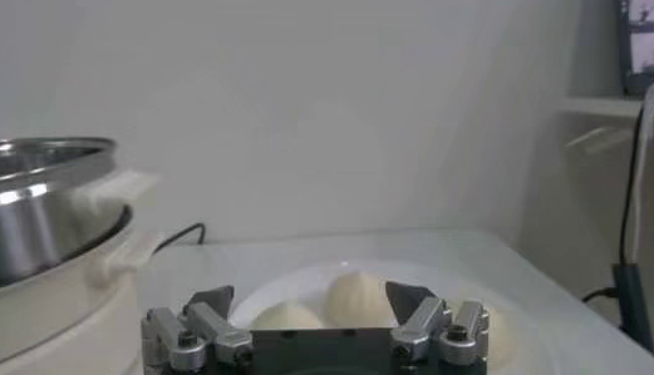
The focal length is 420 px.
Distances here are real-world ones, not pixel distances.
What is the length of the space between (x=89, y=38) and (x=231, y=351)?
62.0 centimetres

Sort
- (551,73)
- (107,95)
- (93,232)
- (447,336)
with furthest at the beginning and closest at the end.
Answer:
(551,73)
(107,95)
(93,232)
(447,336)

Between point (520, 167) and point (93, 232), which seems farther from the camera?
point (520, 167)

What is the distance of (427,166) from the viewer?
71.7 cm

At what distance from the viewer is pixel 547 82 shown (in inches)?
27.92

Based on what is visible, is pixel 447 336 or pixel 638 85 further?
pixel 638 85

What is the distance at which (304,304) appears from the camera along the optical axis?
507 millimetres

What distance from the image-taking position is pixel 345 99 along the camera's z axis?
2.199 feet

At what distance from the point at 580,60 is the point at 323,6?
0.432m

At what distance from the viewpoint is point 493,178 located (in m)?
0.741

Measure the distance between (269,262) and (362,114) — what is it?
0.280 meters

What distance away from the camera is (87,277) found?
0.320 metres

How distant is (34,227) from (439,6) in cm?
61.4

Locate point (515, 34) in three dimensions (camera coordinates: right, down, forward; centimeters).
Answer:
(29.6, -24.1, 68.1)

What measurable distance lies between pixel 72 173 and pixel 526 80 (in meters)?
0.675

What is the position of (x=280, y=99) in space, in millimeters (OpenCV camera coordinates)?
(-74, -138, 657)

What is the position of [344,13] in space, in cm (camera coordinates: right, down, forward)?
(2.5, -26.3, 63.7)

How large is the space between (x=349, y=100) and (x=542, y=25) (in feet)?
1.075

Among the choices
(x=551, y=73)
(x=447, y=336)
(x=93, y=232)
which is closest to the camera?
(x=447, y=336)

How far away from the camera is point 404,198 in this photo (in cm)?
72.7

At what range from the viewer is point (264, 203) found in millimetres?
697

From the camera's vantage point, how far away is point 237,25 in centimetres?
62.1

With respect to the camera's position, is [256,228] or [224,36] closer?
[224,36]
